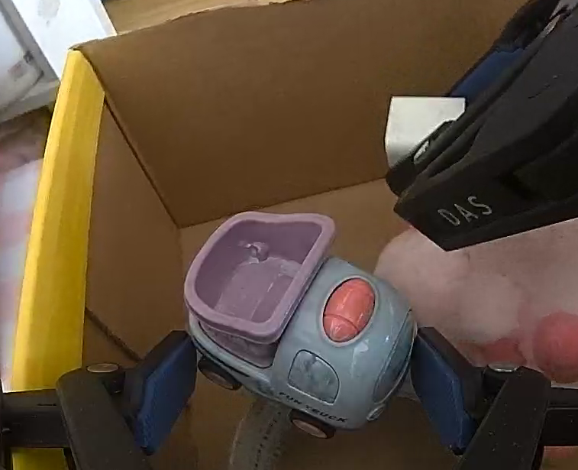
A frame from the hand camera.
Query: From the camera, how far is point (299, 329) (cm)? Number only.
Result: 13
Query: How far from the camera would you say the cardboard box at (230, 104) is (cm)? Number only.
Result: 22
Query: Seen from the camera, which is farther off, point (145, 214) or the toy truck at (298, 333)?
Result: point (145, 214)
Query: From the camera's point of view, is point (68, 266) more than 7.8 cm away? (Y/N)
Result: Y
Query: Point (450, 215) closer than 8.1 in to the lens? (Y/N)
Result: Y
